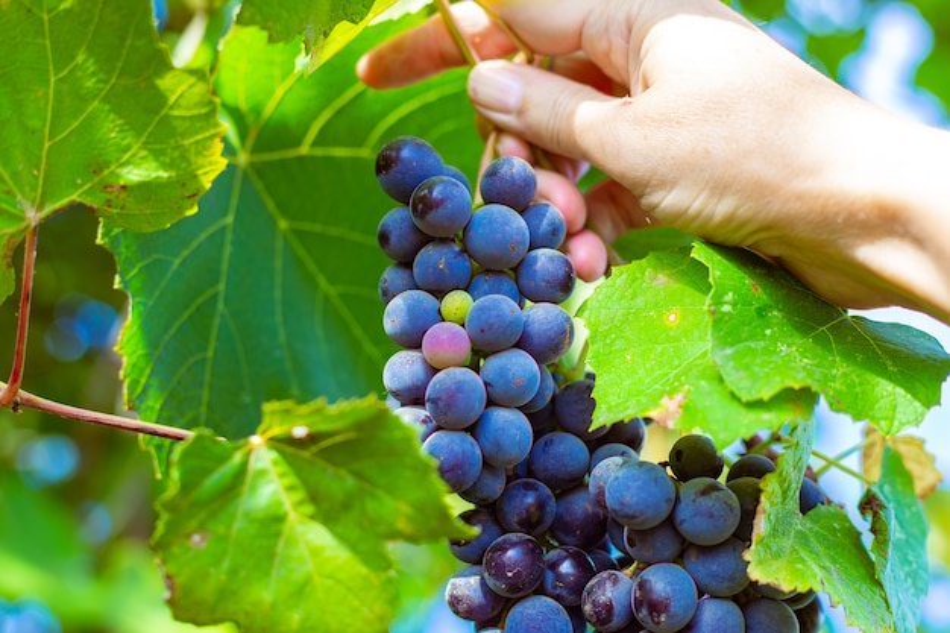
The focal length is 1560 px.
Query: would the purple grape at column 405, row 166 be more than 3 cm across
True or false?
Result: false
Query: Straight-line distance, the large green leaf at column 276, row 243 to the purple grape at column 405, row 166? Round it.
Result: approximately 11 cm
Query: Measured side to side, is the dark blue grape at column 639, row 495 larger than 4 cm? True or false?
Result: false
